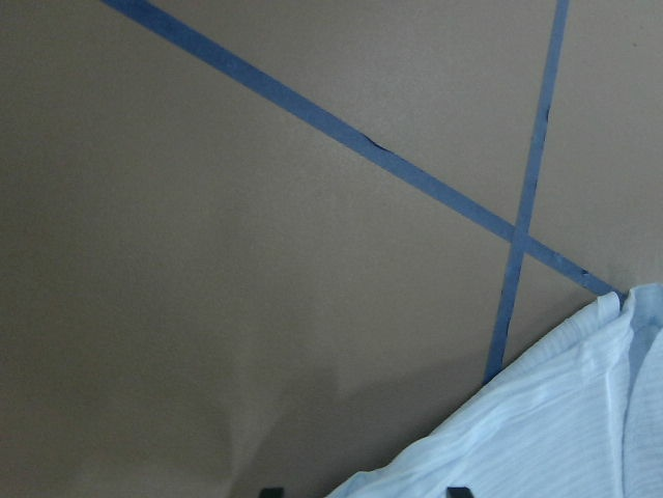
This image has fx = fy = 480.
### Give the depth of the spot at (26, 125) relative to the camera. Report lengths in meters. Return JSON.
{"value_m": 0.152}

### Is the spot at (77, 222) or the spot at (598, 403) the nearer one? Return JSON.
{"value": "spot at (77, 222)"}

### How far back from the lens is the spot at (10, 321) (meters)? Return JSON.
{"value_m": 0.143}

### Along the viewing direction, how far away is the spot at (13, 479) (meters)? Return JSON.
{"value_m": 0.135}

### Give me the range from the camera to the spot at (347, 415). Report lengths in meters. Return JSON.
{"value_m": 0.190}

